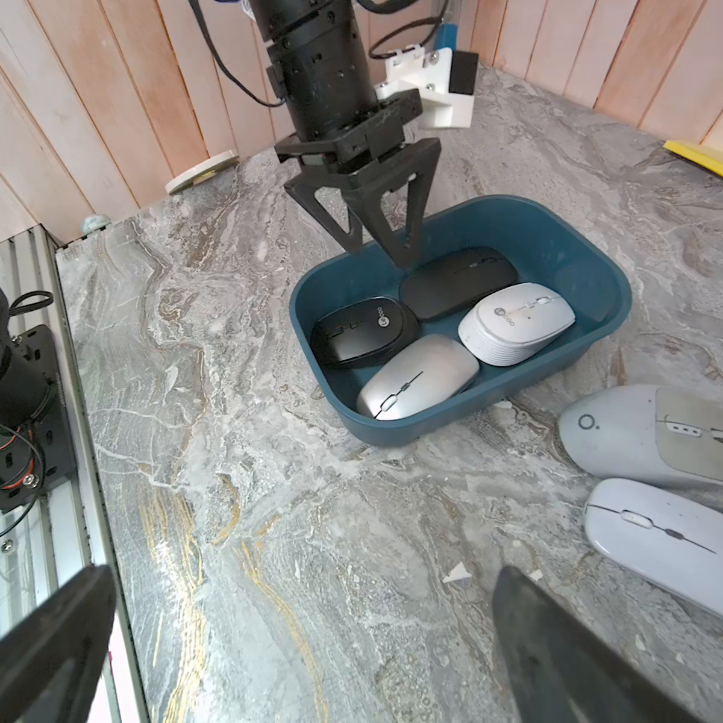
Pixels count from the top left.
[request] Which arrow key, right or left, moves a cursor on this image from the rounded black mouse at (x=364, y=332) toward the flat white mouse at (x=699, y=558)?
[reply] Right
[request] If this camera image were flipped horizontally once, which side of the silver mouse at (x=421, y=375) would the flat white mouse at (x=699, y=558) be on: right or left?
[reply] Left
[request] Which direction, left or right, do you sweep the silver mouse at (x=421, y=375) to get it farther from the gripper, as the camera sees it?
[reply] Right
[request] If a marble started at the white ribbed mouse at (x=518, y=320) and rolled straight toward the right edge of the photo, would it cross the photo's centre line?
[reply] No
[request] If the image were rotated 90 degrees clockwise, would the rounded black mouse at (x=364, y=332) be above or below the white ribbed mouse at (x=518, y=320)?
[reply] Above
